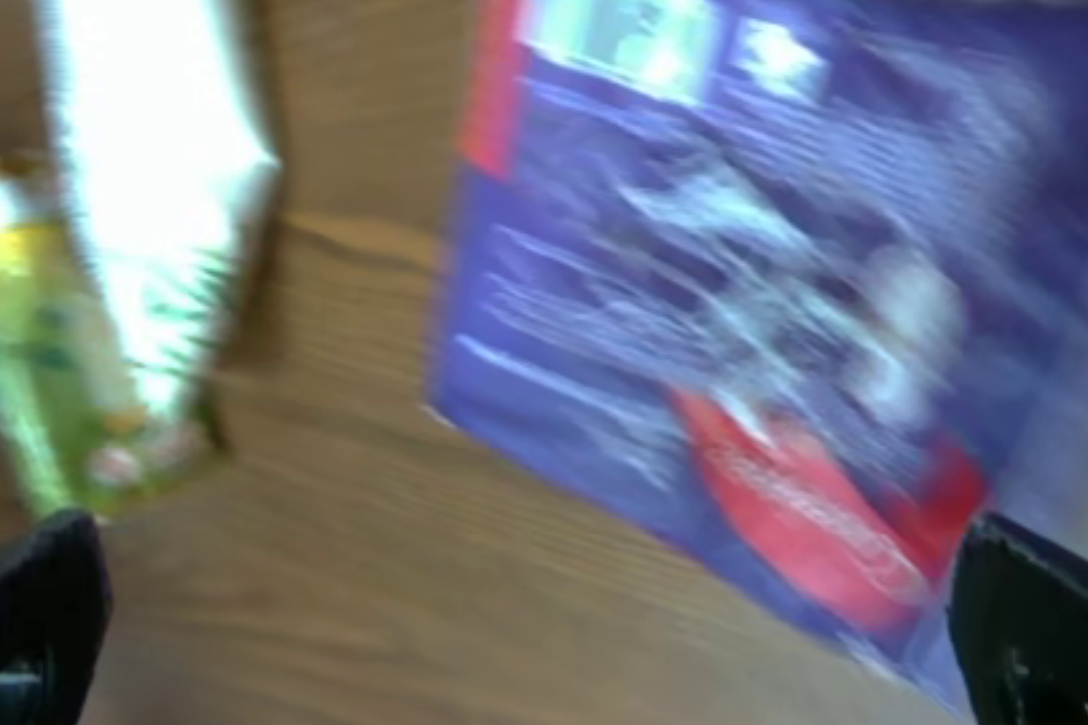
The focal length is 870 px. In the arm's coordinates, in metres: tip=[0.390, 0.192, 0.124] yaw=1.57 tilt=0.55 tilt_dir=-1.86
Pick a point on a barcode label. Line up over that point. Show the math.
Barcode label: at (619, 20)
Where the gripper would land: (811, 252)
Offset right in the image ≈ -0.027 m
Offset up in the image ≈ 0.054 m
Image right, in the arm's axes = (cos(yaw), sin(yaw)) = (cos(1.57), sin(1.57)) = (0.001, 1.000)
Image up, in the arm's axes = (-sin(yaw), cos(yaw)) = (-1.000, 0.001)
Move = offset right * image right + offset up * image up = -0.027 * (0.001, 1.000) + 0.054 * (-1.000, 0.001) = (-0.054, -0.027) m
New position = tip + move = (0.390, 0.192) + (-0.054, -0.027) = (0.336, 0.165) m
Length of the move = sqrt((-0.054)^2 + (-0.027)^2) = 0.060 m
Lined up before the move (within 0.02 m)? 0.060 >= 0.02, so no
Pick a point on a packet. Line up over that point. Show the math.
Packet: at (4, 296)
Where the gripper would land: (811, 252)
Offset right in the image ≈ -0.257 m
Offset up in the image ≈ -0.042 m
Image right, in the arm's axes = (cos(yaw), sin(yaw)) = (cos(1.57), sin(1.57)) = (0.001, 1.000)
Image up, in the arm's axes = (-sin(yaw), cos(yaw)) = (-1.000, 0.001)
Move = offset right * image right + offset up * image up = -0.257 * (0.001, 1.000) + (-0.042) * (-1.000, 0.001) = (0.042, -0.257) m
New position = tip + move = (0.390, 0.192) + (0.042, -0.257) = (0.432, -0.065) m
Length of the move = sqrt(0.042^2 + (-0.257)^2) = 0.260 m
Lined up before the move (within 0.02 m)? 0.260 >= 0.02, so no
